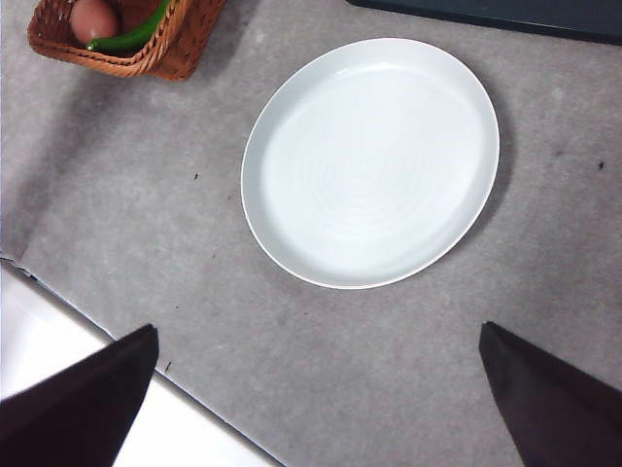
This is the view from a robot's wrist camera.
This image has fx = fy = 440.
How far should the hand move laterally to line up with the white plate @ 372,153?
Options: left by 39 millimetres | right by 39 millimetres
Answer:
right by 39 millimetres
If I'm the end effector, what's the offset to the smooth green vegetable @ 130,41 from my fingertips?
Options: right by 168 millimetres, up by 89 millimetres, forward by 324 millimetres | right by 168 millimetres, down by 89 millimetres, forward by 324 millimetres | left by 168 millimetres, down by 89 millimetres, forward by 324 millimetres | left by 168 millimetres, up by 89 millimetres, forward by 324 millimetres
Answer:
left by 168 millimetres, up by 89 millimetres, forward by 324 millimetres
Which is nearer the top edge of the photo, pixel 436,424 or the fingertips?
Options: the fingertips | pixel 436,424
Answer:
the fingertips
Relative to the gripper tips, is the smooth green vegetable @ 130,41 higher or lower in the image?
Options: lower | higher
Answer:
higher
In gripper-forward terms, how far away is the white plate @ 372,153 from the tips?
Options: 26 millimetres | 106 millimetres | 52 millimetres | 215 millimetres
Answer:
215 millimetres
